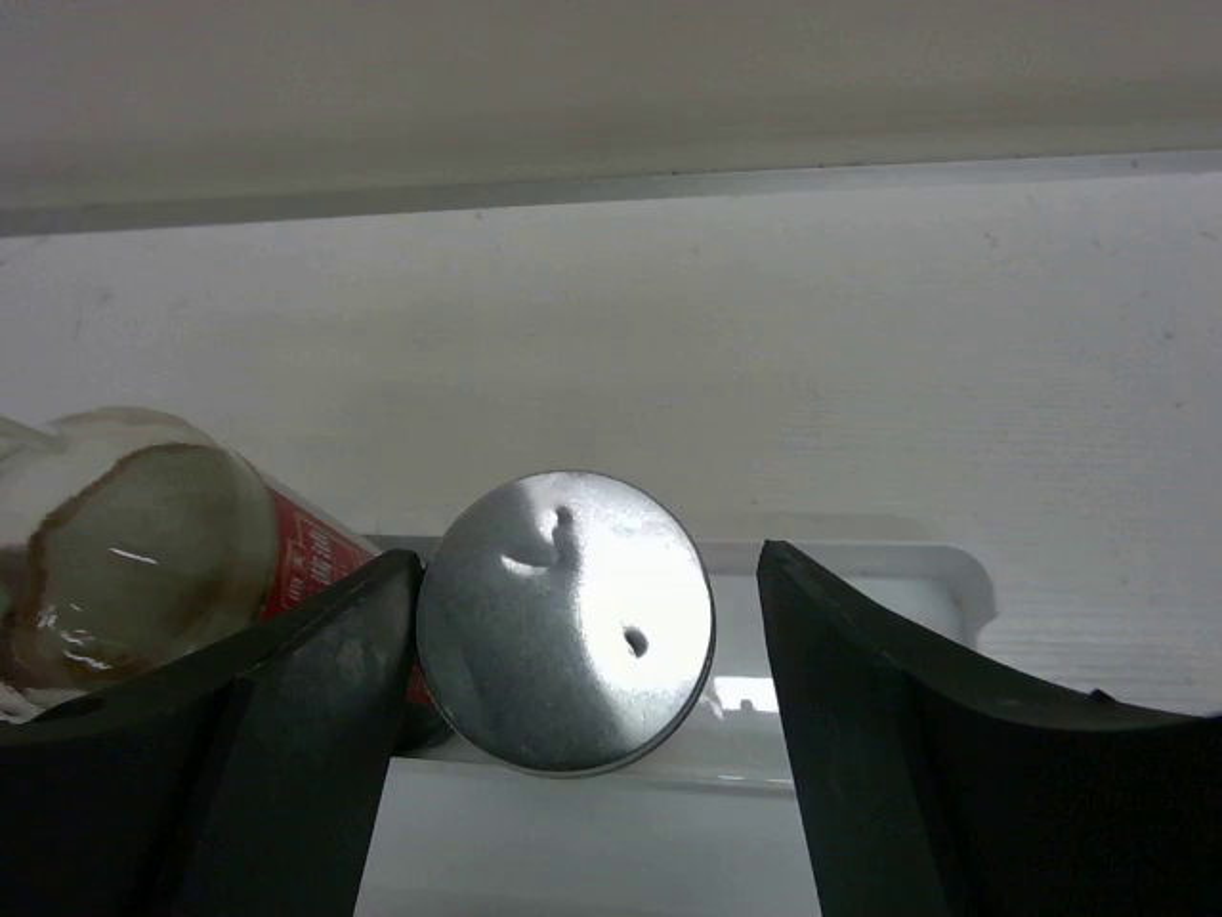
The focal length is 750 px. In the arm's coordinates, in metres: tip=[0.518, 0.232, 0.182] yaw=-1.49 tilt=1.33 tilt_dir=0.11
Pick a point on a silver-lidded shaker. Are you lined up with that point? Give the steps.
Silver-lidded shaker: at (554, 650)
Spot straight below the gripper: (589, 562)
Offset right in the picture ≈ -0.002 m
Offset up in the picture ≈ -0.022 m
Picture right, in the arm's axes = (cos(yaw), sin(yaw)) = (cos(-1.49), sin(-1.49)) = (0.081, -0.997)
Picture up, in the arm's axes = (-sin(yaw), cos(yaw)) = (0.997, 0.081)
Move = offset right × picture right + offset up × picture up = -0.002 × (0.081, -0.997) + (-0.022) × (0.997, 0.081) = (-0.022, 0.000) m
New position = tip + move = (0.518, 0.232) + (-0.022, 0.000) = (0.496, 0.232) m
Length of the move = √((-0.022)² + 0.000²) = 0.022 m
Lined up (within 0.02 m)? 0.022 ≥ 0.02, so no
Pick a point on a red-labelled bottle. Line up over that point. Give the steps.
Red-labelled bottle: at (306, 554)
Spot straight below the gripper: (589, 562)
Offset right in the picture ≈ -0.066 m
Offset up in the picture ≈ 0.009 m
Picture right, in the arm's axes = (cos(yaw), sin(yaw)) = (cos(-1.49), sin(-1.49)) = (0.081, -0.997)
Picture up, in the arm's axes = (-sin(yaw), cos(yaw)) = (0.997, 0.081)
Move = offset right × picture right + offset up × picture up = -0.066 × (0.081, -0.997) + 0.009 × (0.997, 0.081) = (0.004, 0.067) m
New position = tip + move = (0.518, 0.232) + (0.004, 0.067) = (0.522, 0.299) m
Length of the move = √(0.004² + 0.067²) = 0.067 m
Lined up before the move (within 0.02 m)? 0.067 ≥ 0.02, so no
